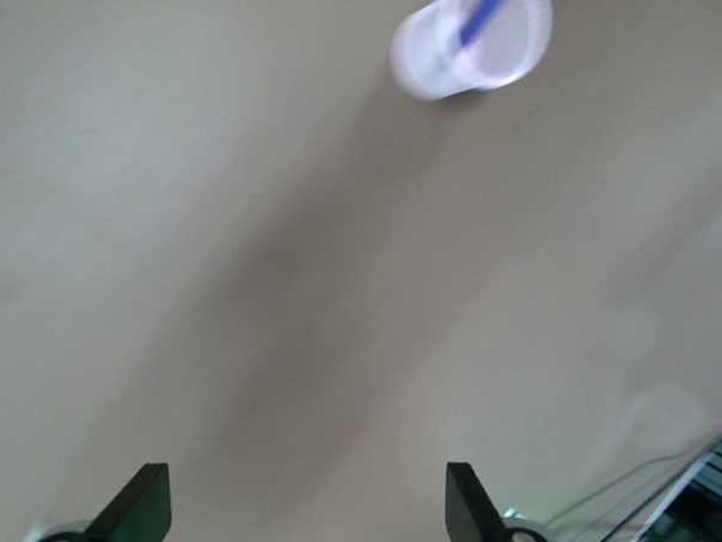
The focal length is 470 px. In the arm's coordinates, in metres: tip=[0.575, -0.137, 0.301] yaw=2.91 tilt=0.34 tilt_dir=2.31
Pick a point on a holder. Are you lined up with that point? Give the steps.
Holder: at (432, 73)
Where the gripper would land: (236, 277)
Gap right in the image: about 0.181 m
Gap up in the image: about 0.178 m
Image right, in the arm's axes = (cos(yaw), sin(yaw)) = (cos(2.91), sin(2.91)) = (-0.973, 0.230)
Image up, in the arm's axes = (-sin(yaw), cos(yaw)) = (-0.230, -0.973)
Move = gap right * image right + gap up * image up = 0.181 * (-0.973, 0.230) + 0.178 * (-0.230, -0.973) = (-0.217, -0.132) m
Target = tip + move = (0.575, -0.137) + (-0.217, -0.132) = (0.358, -0.269) m
Distance to move = sqrt((-0.217)^2 + (-0.132)^2) = 0.254 m
Lined up (within 0.02 m)? 0.254 >= 0.02, so no
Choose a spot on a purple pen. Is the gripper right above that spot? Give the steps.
Purple pen: at (479, 18)
Where the gripper would land: (236, 277)
Gap right in the image: about 0.200 m
Gap up in the image: about 0.212 m
Image right, in the arm's axes = (cos(yaw), sin(yaw)) = (cos(2.91), sin(2.91)) = (-0.973, 0.230)
Image up, in the arm's axes = (-sin(yaw), cos(yaw)) = (-0.230, -0.973)
Move = gap right * image right + gap up * image up = 0.200 * (-0.973, 0.230) + 0.212 * (-0.230, -0.973) = (-0.243, -0.160) m
Target = tip + move = (0.575, -0.137) + (-0.243, -0.160) = (0.332, -0.297) m
Distance to move = sqrt((-0.243)^2 + (-0.160)^2) = 0.291 m
Lined up (within 0.02 m)? 0.291 >= 0.02, so no
